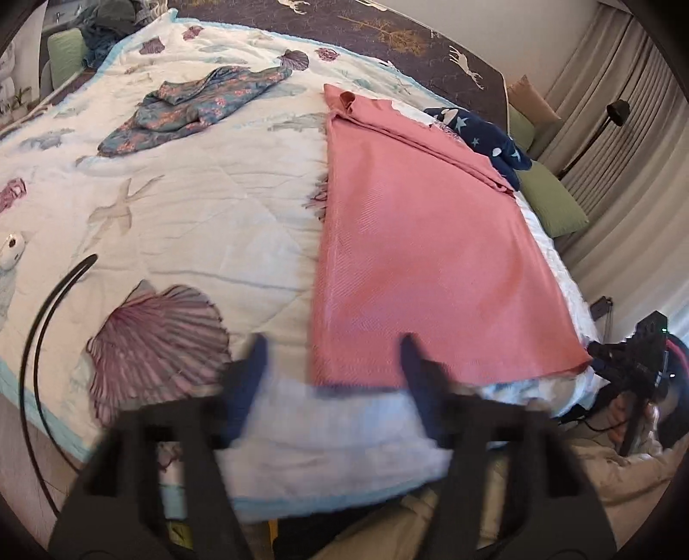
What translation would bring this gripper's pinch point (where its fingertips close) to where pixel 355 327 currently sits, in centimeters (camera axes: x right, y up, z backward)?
(1.2, 0.5, -1.1)

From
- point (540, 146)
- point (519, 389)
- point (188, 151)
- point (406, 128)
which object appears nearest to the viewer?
point (519, 389)

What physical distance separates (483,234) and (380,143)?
16.8cm

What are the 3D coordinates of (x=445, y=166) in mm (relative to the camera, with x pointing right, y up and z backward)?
(167, 158, -350)

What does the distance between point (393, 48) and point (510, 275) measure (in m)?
1.169

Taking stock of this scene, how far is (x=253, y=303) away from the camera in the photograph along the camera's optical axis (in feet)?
0.463

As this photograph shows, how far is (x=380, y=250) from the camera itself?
0.179m

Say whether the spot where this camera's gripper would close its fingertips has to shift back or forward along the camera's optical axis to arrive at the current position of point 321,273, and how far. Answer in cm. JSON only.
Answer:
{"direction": "forward", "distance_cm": 2.8}

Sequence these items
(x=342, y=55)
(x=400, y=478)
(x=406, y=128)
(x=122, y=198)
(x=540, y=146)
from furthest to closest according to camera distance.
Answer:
1. (x=540, y=146)
2. (x=342, y=55)
3. (x=406, y=128)
4. (x=122, y=198)
5. (x=400, y=478)

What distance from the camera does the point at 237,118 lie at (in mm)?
301

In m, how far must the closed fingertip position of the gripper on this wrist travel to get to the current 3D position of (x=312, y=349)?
0.011

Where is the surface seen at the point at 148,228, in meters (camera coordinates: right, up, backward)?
(-0.151, 0.036, -0.177)

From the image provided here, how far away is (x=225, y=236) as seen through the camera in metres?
0.168

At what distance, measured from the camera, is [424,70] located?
0.893 metres

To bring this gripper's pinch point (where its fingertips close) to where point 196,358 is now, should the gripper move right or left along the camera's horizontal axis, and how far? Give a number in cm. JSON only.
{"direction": "left", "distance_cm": 7.0}

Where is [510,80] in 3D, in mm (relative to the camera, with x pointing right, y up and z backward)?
(1079, 1168, -1023)

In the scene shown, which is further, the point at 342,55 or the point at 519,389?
the point at 342,55

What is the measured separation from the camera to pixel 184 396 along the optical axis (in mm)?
106

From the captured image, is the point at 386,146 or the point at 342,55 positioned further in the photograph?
the point at 342,55

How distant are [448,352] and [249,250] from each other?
143 millimetres

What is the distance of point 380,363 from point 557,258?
50.9 centimetres

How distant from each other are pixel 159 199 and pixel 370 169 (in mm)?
206

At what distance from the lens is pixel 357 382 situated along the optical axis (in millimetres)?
125

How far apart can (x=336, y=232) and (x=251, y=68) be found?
0.593 metres

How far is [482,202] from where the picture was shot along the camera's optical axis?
1.036ft

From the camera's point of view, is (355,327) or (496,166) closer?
(355,327)

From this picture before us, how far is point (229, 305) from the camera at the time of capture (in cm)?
13.9
